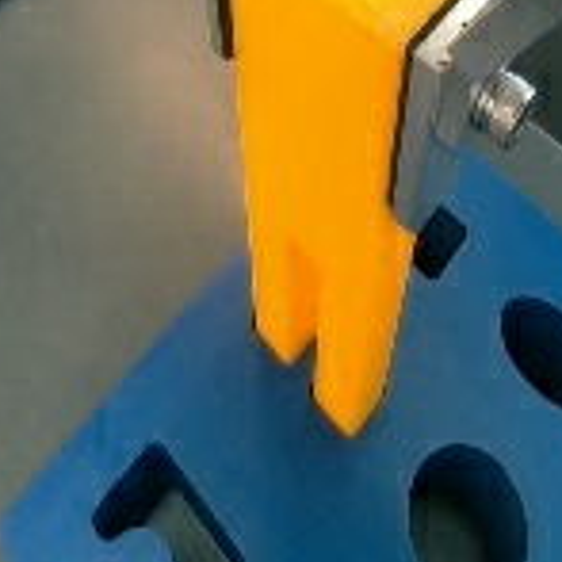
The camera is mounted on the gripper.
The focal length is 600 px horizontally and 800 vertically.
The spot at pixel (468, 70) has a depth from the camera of 10.0 cm.
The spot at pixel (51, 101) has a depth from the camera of 35.1 cm.
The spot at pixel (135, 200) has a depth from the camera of 32.5 cm.
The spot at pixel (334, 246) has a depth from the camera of 15.8 cm.
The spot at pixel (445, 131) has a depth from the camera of 10.8 cm.
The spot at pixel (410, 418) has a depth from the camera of 22.8 cm.
